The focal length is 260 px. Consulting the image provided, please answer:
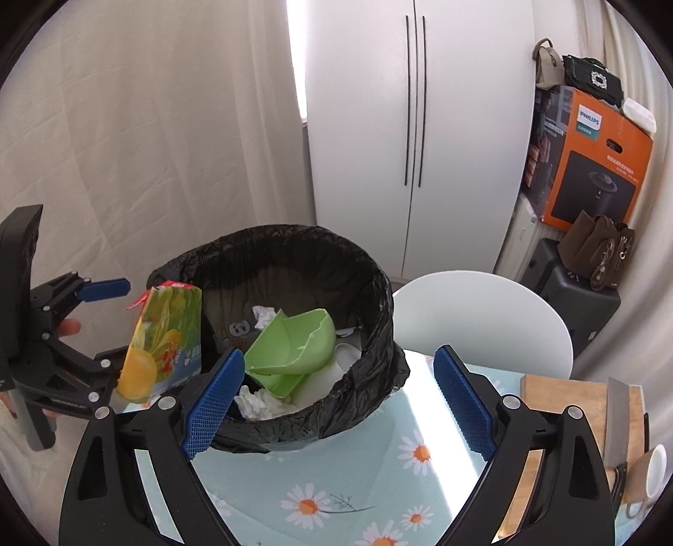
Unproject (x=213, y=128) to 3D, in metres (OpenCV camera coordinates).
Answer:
(-0.350, -0.431, 0.585)

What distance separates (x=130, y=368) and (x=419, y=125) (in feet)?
3.716

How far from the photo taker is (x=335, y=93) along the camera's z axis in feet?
2.962

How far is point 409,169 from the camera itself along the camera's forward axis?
103.4cm

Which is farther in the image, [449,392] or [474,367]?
[474,367]

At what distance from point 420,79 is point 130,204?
1.053m

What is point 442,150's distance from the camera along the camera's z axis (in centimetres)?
92.0

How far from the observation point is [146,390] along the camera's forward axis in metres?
0.129

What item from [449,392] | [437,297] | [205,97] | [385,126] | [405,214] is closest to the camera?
[449,392]

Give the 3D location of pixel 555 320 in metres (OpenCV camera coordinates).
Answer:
(0.371, 0.069, 0.316)

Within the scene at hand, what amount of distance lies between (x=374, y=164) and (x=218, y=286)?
3.236ft

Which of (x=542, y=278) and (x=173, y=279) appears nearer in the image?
(x=173, y=279)

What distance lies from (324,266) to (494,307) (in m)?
0.297

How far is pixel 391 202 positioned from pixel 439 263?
16.65 inches

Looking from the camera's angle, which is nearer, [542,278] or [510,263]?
[542,278]

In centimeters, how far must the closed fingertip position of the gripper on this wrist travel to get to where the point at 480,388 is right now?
7.4

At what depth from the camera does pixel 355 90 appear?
868mm

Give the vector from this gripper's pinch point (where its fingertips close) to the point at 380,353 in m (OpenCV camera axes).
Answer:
(0.030, 0.014, 0.041)

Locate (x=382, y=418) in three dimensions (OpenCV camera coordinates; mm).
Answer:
(61, 182, 303)

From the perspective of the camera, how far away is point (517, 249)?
93.1 centimetres

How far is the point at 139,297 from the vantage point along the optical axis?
50.3 cm

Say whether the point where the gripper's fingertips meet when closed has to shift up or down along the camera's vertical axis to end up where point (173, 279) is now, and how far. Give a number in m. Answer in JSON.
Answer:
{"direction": "up", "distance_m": 0.037}

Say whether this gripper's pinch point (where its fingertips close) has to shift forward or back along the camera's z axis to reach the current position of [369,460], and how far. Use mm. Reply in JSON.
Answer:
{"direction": "forward", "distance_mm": 132}

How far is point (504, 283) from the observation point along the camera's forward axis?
37.3 cm

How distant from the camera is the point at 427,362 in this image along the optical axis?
1.171ft

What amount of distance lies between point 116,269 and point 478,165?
1274 millimetres

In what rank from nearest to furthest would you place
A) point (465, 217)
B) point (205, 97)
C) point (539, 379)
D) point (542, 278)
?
point (539, 379), point (205, 97), point (542, 278), point (465, 217)
